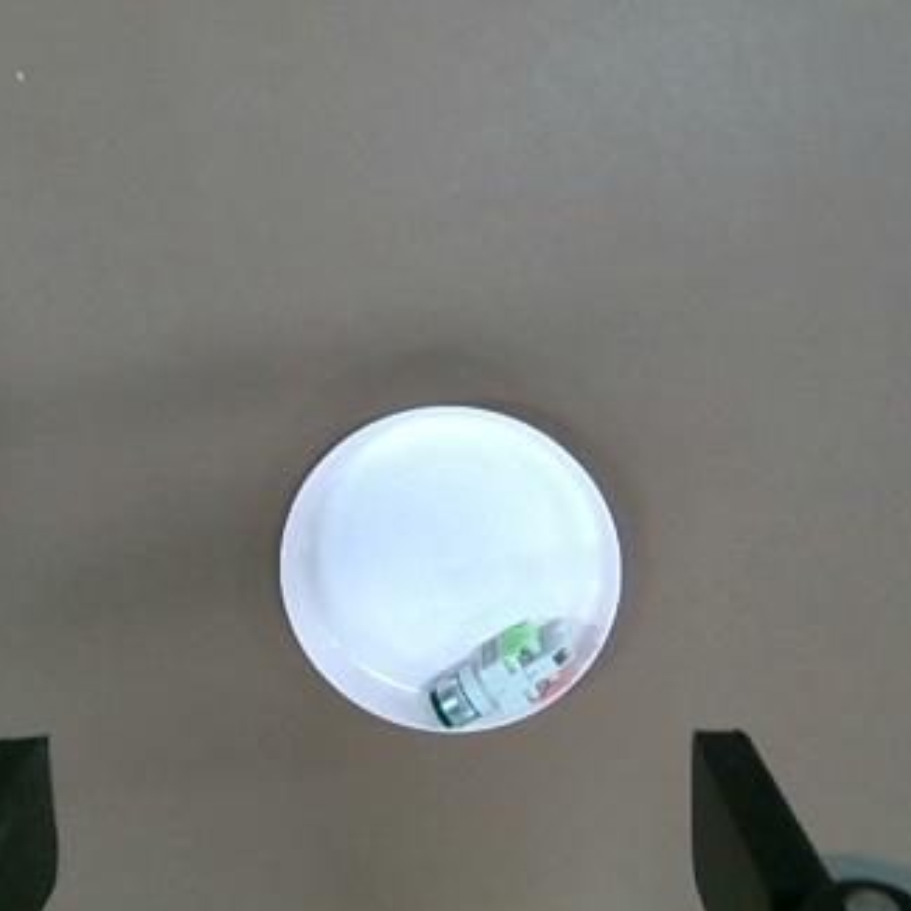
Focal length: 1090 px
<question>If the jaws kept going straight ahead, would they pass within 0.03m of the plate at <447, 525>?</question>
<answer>No</answer>
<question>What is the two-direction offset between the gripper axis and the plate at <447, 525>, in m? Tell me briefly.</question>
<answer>It's 0.017m to the right and 0.081m down.</answer>
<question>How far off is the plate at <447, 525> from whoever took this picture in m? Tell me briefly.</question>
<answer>Looks like 0.597m.</answer>
